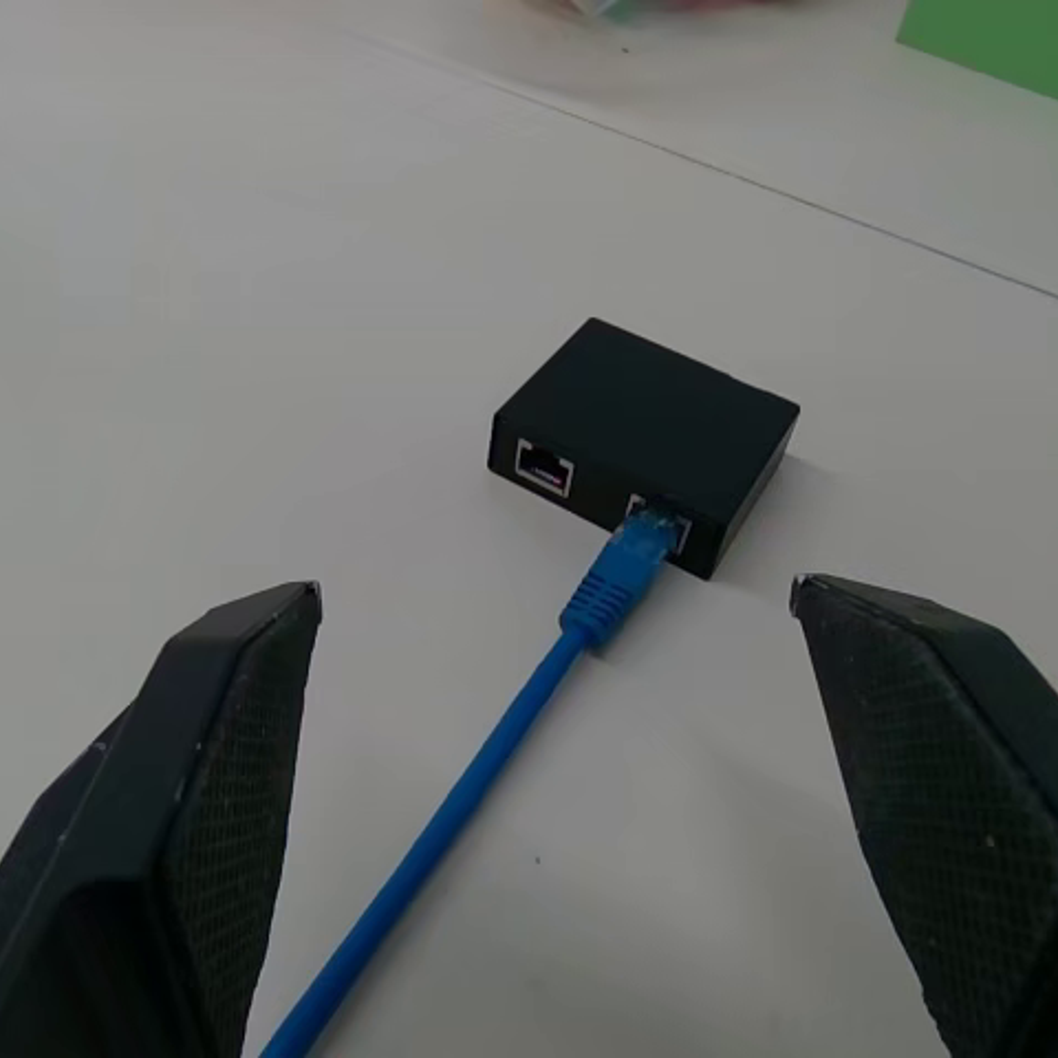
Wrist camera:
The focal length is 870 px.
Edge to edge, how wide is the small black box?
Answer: 5.3 cm
